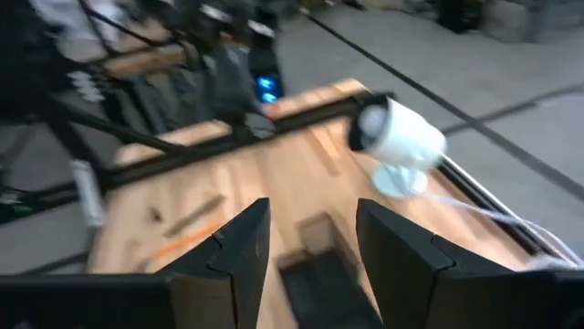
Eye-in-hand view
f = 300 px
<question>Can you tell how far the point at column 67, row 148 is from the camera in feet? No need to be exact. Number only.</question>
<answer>2</answer>
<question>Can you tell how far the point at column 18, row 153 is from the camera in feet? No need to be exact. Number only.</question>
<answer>9</answer>
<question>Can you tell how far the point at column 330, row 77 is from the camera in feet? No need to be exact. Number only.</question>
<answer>9</answer>
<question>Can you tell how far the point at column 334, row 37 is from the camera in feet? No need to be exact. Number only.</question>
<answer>12</answer>
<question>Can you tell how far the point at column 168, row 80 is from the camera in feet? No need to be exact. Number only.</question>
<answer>6</answer>
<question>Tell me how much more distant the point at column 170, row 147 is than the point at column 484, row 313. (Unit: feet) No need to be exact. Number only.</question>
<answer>2</answer>
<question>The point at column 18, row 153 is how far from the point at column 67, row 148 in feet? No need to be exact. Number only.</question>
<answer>10</answer>
